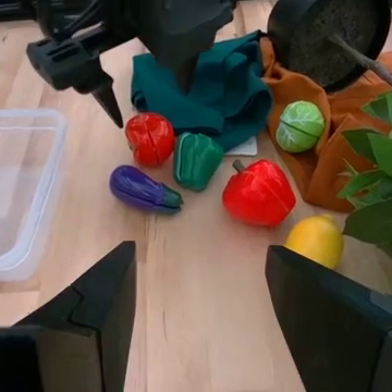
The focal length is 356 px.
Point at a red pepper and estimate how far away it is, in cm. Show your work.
Position in the image: (258, 193)
Edges: (228, 212), (289, 183)
Apparent size = √((289 − 228)² + (212 − 183)²) = 68 px
Real size ≈ 5.8 cm
Depth = focal length × real size ÷ apparent size = 356 × 5.8 ÷ 68 = 30.4 cm
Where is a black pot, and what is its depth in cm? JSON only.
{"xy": [332, 27], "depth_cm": 39.7}
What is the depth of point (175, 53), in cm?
24.8
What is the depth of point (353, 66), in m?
0.428
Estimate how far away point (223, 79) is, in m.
0.418
